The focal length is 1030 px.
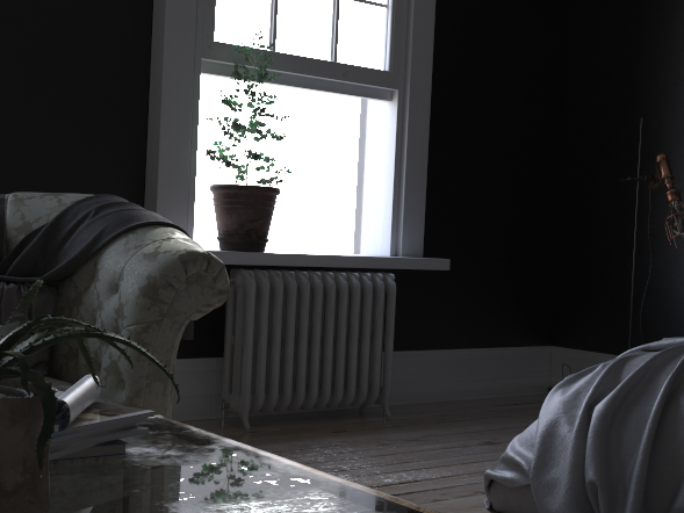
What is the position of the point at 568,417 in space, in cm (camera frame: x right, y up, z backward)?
(78, -56, -363)

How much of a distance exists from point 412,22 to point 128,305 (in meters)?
3.31

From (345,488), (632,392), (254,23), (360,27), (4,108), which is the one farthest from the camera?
(360,27)

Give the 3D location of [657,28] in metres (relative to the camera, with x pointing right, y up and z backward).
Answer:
(2.00, 1.45, -6.70)

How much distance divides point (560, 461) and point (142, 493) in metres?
2.13

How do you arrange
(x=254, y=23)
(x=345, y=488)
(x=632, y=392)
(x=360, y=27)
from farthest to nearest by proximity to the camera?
(x=360, y=27) → (x=254, y=23) → (x=632, y=392) → (x=345, y=488)

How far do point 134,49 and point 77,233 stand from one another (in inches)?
64.4

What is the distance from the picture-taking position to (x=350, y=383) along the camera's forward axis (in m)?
5.67

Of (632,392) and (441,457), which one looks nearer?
(632,392)

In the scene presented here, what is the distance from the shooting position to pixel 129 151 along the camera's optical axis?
17.0ft

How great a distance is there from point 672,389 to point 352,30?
10.4ft

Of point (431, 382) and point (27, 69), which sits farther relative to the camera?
point (431, 382)

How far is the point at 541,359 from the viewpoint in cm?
719

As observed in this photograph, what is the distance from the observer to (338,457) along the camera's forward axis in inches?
186

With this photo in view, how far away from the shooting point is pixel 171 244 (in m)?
3.59

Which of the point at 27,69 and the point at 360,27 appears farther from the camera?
the point at 360,27

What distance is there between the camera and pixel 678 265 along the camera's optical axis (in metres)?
6.54

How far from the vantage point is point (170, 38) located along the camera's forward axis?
5126mm

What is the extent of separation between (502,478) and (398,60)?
3.10 meters

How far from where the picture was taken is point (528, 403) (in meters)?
6.74

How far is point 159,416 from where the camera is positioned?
2.40 metres

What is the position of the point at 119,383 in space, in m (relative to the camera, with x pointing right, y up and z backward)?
(-0.76, -0.43, -3.46)

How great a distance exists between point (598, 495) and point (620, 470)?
13 cm
